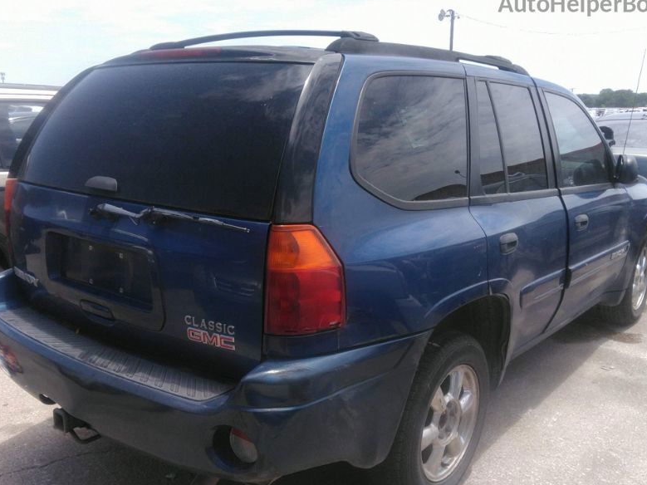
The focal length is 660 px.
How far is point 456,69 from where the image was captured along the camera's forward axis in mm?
3055

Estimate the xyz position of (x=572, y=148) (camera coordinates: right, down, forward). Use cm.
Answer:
(149, -56, 404)

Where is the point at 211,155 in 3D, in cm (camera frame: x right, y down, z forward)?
(-40, -30, 235)

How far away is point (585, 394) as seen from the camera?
13.6ft

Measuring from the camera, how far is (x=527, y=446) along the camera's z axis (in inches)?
137

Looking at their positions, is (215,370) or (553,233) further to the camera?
(553,233)

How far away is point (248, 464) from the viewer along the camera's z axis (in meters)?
2.17

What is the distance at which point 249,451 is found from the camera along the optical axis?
7.08ft

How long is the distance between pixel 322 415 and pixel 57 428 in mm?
1244

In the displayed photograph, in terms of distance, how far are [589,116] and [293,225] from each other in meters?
3.06

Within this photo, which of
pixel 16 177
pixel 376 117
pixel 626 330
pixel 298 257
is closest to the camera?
pixel 298 257

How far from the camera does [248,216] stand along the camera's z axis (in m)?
2.19

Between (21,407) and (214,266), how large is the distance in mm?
2226

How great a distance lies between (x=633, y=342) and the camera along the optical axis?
5.07 m

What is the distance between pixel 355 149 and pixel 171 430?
116cm

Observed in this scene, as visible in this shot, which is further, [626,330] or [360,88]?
[626,330]

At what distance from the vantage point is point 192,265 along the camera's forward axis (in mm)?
2262

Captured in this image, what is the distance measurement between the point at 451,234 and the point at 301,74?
2.83ft

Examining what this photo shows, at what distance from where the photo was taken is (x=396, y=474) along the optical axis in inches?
103

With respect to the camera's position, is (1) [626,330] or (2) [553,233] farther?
(1) [626,330]

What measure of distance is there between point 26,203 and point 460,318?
200cm

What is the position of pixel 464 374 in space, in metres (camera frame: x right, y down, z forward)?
(0.64, 0.60, 3.01)

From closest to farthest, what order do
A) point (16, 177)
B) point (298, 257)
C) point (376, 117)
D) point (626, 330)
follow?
1. point (298, 257)
2. point (376, 117)
3. point (16, 177)
4. point (626, 330)
